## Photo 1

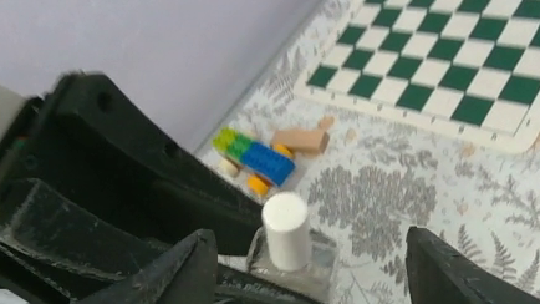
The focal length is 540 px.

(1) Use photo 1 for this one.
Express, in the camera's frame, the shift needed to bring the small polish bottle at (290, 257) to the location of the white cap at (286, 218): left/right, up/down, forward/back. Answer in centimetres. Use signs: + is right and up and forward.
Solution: (-0.1, +1.5, -1.4)
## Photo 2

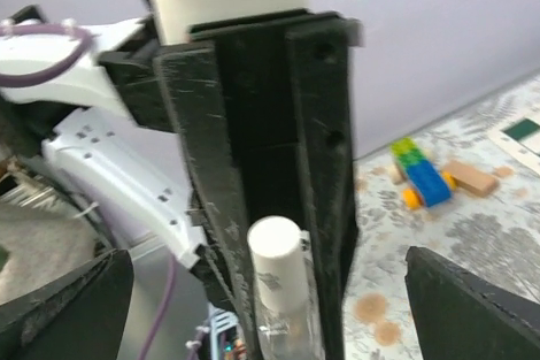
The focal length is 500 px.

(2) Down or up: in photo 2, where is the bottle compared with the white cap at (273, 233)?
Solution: down
